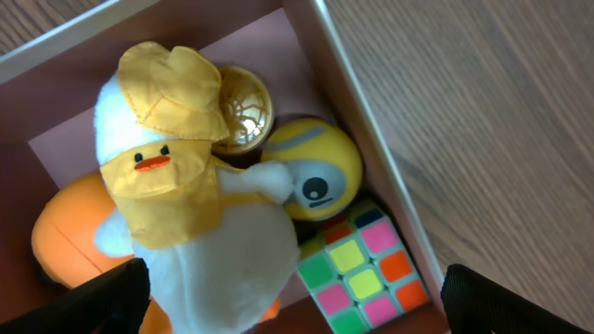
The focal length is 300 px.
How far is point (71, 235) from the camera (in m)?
0.147
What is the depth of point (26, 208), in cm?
16.2
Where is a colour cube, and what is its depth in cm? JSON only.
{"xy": [357, 272], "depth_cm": 16.2}
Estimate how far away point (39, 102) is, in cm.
14.3
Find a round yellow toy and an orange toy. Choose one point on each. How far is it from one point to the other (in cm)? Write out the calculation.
Round yellow toy: at (308, 144), depth ≈ 15.5 cm
Orange toy: at (79, 208), depth ≈ 14.7 cm
Offset in the image plane ≈ 11.8 cm
Depth offset = 15.5 - 14.7 = 0.8 cm
Distance = sqrt(offset in the image plane^2 + depth offset^2) = sqrt(11.8^2 + 0.8^2) = 11.8 cm
